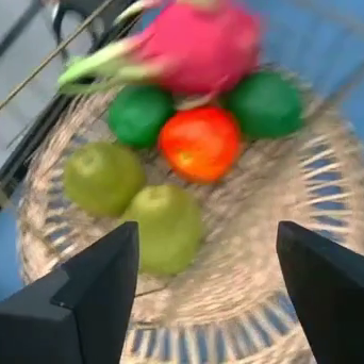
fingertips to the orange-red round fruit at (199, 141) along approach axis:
0.21 m
